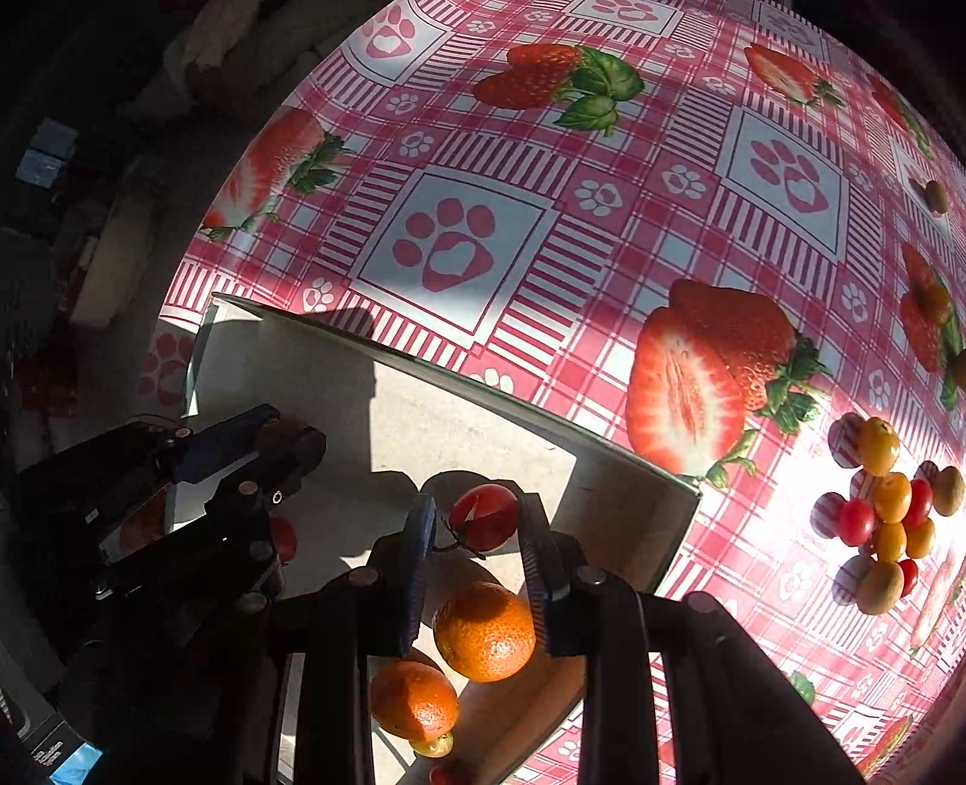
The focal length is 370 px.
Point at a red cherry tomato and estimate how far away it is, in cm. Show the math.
Location: (484, 513)
Edges: (457, 539), (514, 494)
Size in the image = sqrt((514 - 457)**2 + (539 - 494)**2) = 73 px
Real size ~ 2.3 cm
Distance = focal length * real size / size in the image = 370 * 2.3 / 73 = 11.7 cm
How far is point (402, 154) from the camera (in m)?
0.156
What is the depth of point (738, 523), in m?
0.111
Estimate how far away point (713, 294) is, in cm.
11.7
